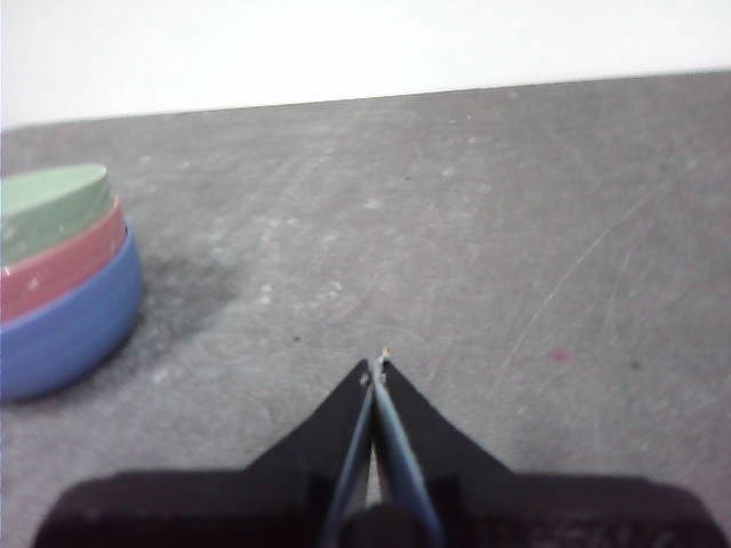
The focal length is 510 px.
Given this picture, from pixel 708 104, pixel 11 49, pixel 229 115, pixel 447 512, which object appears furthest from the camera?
pixel 11 49

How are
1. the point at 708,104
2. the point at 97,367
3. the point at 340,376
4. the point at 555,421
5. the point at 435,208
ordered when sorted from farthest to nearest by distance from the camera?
the point at 708,104 > the point at 435,208 > the point at 97,367 > the point at 340,376 > the point at 555,421

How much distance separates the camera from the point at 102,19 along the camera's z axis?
2.575 ft

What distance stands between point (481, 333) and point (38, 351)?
0.24m

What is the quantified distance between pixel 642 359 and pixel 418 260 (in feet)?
0.53

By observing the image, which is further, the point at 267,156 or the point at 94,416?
the point at 267,156

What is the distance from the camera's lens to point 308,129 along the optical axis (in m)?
0.67

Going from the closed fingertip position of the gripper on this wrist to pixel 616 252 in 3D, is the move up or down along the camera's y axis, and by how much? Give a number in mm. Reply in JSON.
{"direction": "up", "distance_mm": 39}

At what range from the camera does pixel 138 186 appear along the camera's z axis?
593 mm

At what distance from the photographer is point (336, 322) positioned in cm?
33.7

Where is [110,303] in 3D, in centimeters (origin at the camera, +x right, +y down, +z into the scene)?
(-15.3, 1.8, 29.9)

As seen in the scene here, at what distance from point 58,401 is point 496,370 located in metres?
0.26

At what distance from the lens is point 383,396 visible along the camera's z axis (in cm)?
10.8

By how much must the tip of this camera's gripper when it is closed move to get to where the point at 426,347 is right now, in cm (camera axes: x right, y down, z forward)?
(3.1, 1.9, 17.1)

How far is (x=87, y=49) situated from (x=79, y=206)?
0.70 metres

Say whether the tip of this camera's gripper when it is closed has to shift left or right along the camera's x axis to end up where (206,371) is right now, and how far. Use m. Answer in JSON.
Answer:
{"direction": "left", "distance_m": 0.103}

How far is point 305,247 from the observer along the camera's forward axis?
0.42 meters

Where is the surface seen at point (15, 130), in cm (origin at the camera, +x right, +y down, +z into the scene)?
(-63.2, -25.0, 90.7)

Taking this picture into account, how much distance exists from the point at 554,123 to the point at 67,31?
2.462 feet

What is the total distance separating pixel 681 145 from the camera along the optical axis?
468mm

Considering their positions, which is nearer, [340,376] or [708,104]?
[340,376]

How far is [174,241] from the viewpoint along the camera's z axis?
467 mm

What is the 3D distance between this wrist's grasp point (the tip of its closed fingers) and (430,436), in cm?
4.5

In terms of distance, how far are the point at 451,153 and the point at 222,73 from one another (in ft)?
1.45

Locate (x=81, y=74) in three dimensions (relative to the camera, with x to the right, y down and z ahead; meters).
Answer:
(-0.478, -0.323, 0.844)

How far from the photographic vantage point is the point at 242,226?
471 mm

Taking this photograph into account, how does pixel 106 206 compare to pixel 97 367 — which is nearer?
pixel 106 206
